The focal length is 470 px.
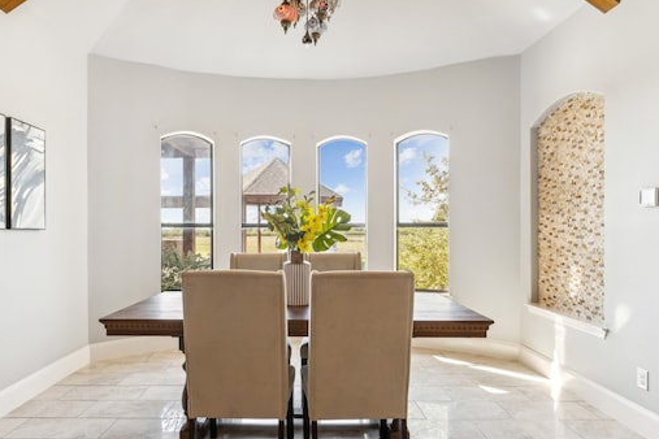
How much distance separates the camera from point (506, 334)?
4450mm

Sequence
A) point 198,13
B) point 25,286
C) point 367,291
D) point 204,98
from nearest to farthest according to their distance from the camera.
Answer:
point 367,291 → point 25,286 → point 198,13 → point 204,98

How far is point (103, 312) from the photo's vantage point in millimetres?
4163

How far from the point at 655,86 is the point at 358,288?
2.18 meters

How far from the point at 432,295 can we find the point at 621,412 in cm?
130

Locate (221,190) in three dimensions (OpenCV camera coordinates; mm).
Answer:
(-1099, -297, 4741)

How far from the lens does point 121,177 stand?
4.28 m

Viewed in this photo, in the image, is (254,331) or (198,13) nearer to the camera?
(254,331)

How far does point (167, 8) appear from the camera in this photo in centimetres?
385

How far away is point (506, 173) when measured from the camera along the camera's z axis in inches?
176

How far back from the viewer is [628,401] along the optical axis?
3003 mm

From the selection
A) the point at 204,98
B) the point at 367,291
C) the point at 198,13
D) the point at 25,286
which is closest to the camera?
the point at 367,291

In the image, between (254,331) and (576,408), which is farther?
(576,408)

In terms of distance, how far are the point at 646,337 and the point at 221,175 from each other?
364cm

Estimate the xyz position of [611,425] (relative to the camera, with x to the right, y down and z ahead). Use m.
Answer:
(1.68, 1.24, 2.98)

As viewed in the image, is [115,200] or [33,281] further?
[115,200]

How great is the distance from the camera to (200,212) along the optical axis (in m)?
4.77

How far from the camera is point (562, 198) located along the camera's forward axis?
12.8 ft

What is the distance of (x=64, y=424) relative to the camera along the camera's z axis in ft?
9.08

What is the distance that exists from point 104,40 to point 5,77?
1.22 m

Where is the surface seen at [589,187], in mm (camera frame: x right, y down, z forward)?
(1843, -227, 3530)

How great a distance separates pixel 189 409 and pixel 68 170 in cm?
257

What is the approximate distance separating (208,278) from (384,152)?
3.19 metres
